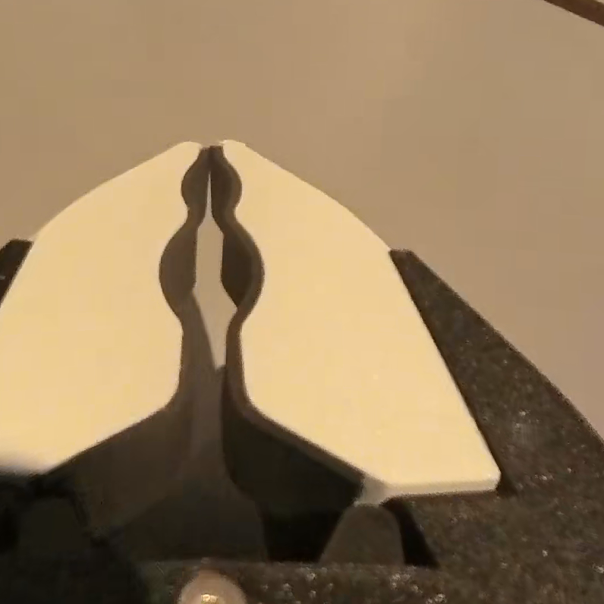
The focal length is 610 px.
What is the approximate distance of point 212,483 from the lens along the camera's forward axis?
0.542 feet

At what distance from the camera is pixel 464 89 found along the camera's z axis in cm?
25.7

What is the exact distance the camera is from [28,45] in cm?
19.5

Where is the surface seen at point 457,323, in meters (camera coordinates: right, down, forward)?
(0.020, 0.002, 0.086)

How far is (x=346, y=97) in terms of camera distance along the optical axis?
0.767 feet

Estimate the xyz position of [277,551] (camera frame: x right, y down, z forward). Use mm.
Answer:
(-8, 59, 165)

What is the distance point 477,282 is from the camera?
218 mm

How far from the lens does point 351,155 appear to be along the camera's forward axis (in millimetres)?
223

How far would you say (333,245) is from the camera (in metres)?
0.095

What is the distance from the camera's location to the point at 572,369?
0.217 metres

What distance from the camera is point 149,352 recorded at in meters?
0.076
